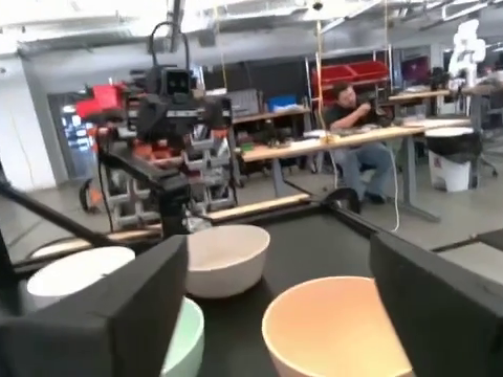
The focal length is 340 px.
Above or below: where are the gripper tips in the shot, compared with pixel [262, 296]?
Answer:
Above.
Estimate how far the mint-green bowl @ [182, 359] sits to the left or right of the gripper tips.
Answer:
Left: 0.065 m.
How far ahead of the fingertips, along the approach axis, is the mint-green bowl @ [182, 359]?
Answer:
0.121 m.
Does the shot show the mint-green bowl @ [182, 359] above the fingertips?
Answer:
No.
